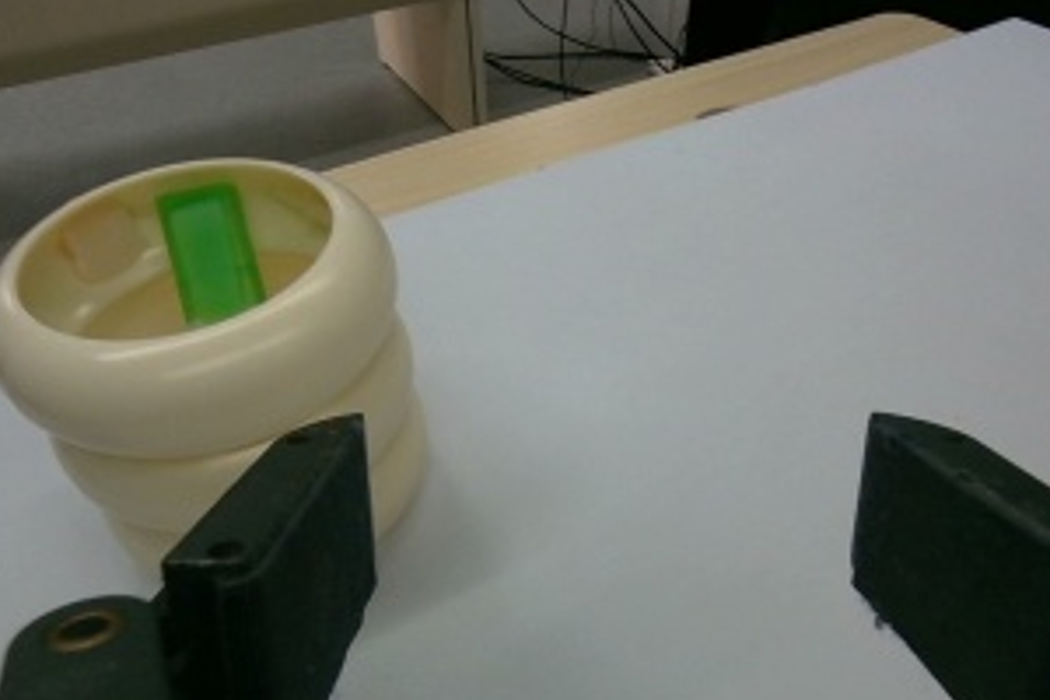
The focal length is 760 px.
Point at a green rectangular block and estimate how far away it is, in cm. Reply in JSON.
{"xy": [208, 246], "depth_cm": 22.6}
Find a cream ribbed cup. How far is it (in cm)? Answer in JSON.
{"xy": [204, 365], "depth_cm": 17.2}
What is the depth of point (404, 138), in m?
1.812
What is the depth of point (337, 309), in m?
0.186
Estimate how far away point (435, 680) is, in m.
0.216
